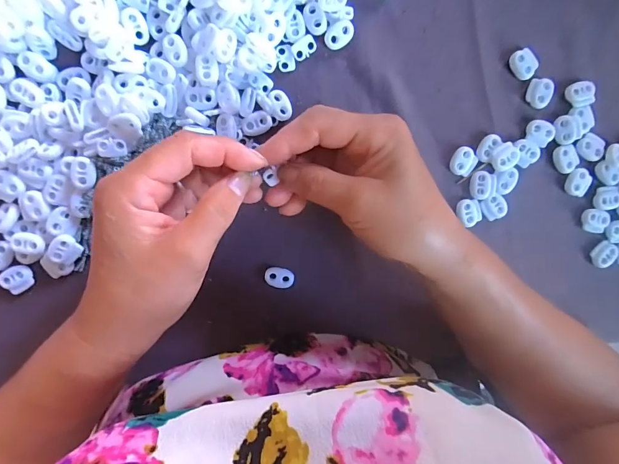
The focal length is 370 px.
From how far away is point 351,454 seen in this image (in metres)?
0.173

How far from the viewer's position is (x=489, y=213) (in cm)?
29.4

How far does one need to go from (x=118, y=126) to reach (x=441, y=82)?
23.7 centimetres

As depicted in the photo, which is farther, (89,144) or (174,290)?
(89,144)

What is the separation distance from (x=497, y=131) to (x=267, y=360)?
0.244 metres

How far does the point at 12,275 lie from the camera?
27.7cm

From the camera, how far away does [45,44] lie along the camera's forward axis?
256 millimetres

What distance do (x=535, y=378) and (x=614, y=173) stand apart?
7.09 inches

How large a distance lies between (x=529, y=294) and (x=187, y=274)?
220 mm

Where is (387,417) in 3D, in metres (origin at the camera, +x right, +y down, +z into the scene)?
(0.037, 0.089, 0.176)

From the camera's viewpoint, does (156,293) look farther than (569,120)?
No

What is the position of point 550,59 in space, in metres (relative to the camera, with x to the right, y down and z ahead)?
(0.188, -0.135, 0.285)

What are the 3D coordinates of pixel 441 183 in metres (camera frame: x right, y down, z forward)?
(0.106, -0.039, 0.296)

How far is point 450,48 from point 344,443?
0.902 feet

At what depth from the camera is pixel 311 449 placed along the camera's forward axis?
0.175 meters

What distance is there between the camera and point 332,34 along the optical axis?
0.886ft

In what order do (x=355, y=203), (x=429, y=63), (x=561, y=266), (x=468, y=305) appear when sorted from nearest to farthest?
(x=355, y=203)
(x=468, y=305)
(x=429, y=63)
(x=561, y=266)

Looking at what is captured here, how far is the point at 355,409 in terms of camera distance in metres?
0.179

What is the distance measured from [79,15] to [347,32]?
0.181m

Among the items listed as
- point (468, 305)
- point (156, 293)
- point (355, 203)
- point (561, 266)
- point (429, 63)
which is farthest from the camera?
point (561, 266)

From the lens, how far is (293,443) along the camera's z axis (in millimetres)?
175

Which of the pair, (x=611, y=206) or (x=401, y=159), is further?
(x=611, y=206)

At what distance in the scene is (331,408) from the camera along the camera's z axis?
0.591 ft
